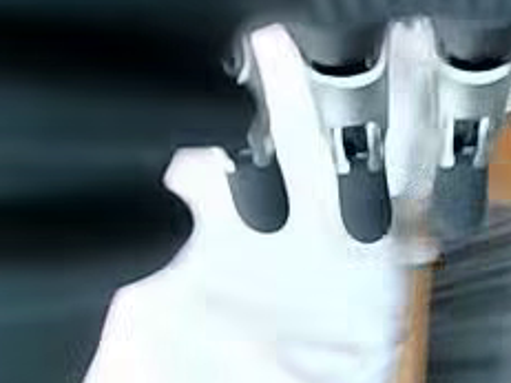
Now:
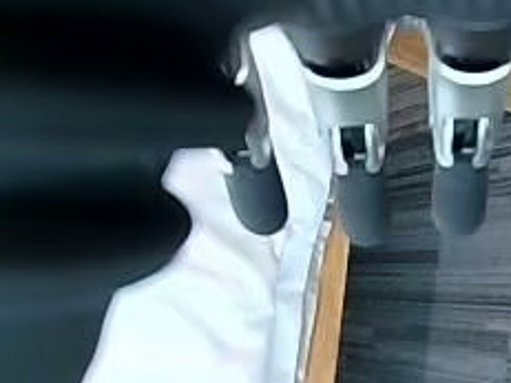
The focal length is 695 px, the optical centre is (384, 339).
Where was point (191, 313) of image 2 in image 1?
out of view
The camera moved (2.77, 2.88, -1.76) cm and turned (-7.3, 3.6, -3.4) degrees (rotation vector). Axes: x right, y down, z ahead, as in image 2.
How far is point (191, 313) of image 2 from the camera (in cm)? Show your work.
Same point in image 1: out of view, so can't triangulate
Depth by eye ≈ 61.4 cm
